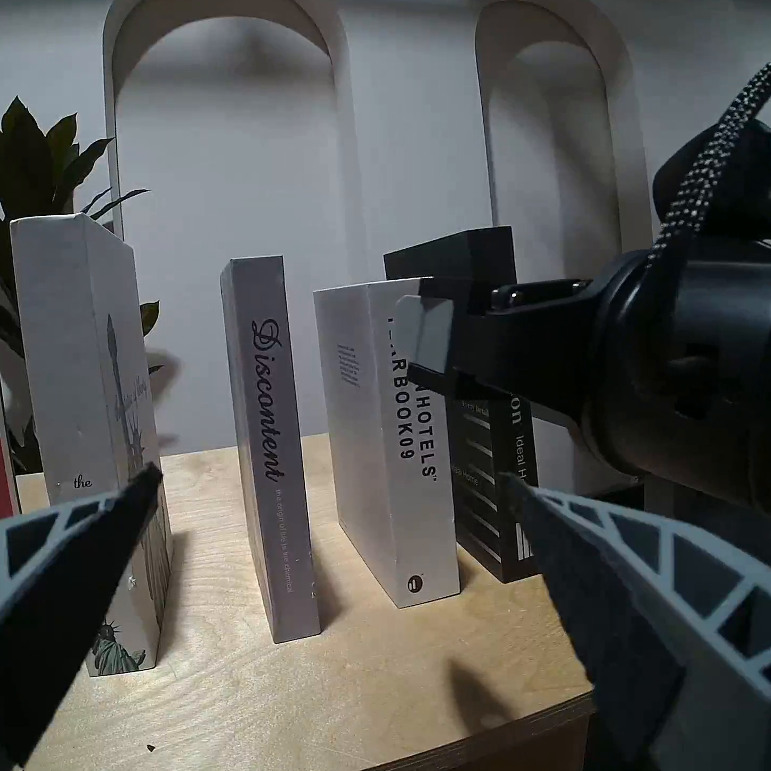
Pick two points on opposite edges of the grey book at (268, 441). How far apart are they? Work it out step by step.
Physical span ≈ 23.8 cm
Edges: (250, 258), (289, 639)
Apparent span = sqrt((289 - 250)^2 + (639 - 258)^2) = 383 px
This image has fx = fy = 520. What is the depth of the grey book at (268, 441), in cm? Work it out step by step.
Depth = focal length * physical span / apparent span = 520 * 23.8 / 383 = 32.3 cm
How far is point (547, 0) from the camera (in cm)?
201.7
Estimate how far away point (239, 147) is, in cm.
179.4
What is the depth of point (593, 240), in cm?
221.4
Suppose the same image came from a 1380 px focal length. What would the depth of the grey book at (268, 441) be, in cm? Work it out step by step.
Depth = focal length * physical span / apparent span = 1380 * 23.8 / 383 = 85.8 cm
